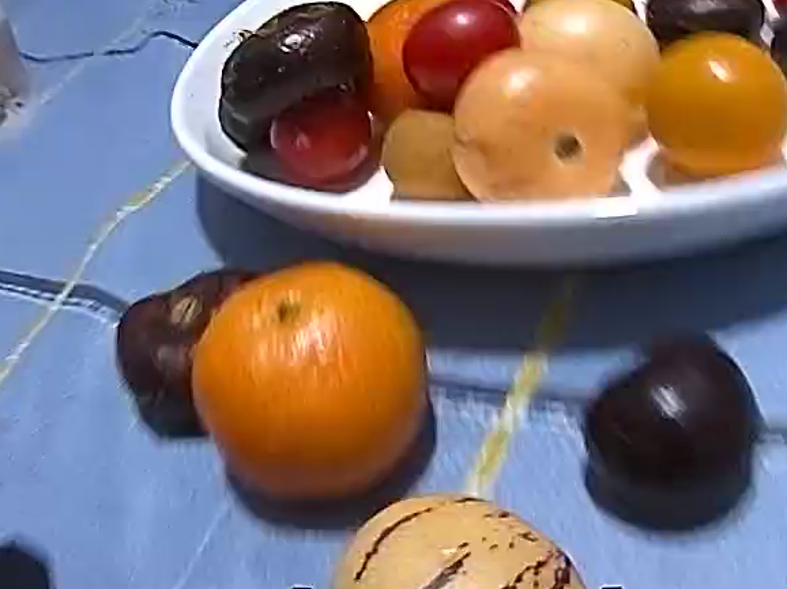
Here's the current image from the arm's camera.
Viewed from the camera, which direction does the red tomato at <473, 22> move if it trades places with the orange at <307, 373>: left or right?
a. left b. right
a.

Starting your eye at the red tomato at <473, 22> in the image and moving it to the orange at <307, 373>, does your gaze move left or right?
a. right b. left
b.

